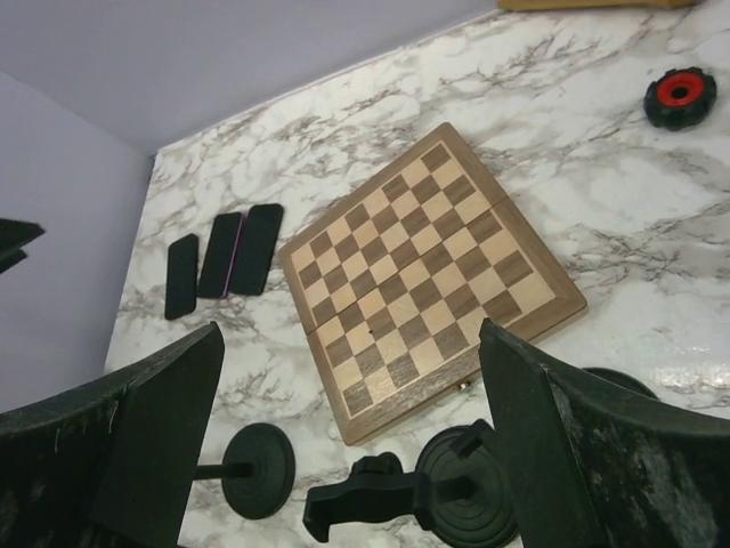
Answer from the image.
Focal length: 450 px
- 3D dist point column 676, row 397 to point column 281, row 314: 18.1 inches
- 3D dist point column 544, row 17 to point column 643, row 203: 11.5 inches
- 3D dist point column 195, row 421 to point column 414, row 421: 15.1 inches
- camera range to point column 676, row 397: 14.7 inches
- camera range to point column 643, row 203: 17.1 inches
